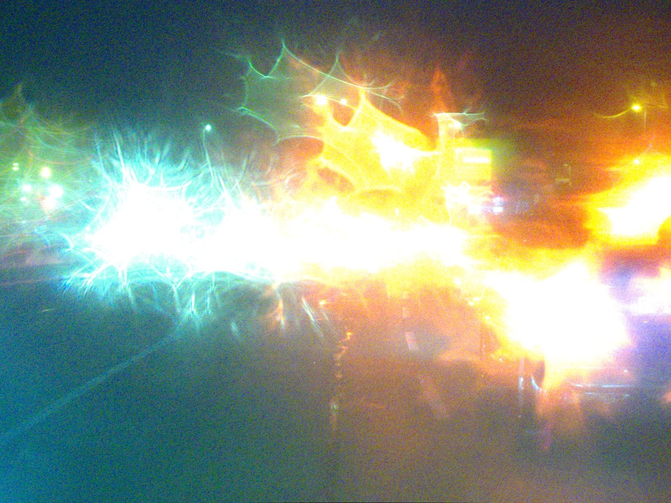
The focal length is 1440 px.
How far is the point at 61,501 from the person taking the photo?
25.8 feet

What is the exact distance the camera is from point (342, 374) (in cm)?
1489

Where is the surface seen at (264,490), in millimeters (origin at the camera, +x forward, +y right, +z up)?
(8142, -401, -1343)

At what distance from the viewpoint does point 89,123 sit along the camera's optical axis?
194ft

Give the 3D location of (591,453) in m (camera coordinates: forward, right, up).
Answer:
(9.19, 1.64, -1.29)

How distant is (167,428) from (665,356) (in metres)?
3.67

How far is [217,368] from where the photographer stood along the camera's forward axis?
14.6 meters

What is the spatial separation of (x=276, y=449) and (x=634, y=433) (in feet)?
7.76

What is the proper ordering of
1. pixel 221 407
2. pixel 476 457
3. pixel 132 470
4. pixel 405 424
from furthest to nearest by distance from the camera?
pixel 221 407
pixel 405 424
pixel 476 457
pixel 132 470

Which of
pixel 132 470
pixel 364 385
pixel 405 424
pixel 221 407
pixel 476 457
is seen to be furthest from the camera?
pixel 364 385

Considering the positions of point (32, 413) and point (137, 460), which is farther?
point (32, 413)

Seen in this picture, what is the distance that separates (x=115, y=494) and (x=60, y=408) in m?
3.94

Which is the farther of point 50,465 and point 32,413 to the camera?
point 32,413

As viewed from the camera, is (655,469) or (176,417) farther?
(176,417)

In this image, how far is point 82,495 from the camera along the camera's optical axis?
26.0ft

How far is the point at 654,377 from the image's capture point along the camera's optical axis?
9.17 metres

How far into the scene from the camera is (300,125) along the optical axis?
64.0 metres

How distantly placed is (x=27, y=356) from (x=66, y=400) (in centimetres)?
426

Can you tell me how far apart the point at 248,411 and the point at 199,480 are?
307 centimetres

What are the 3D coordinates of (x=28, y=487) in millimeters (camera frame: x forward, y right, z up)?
(8196, -1744, -1334)

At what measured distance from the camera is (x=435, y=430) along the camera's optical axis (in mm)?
10533

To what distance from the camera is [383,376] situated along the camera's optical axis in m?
14.1

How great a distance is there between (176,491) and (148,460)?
1009 millimetres
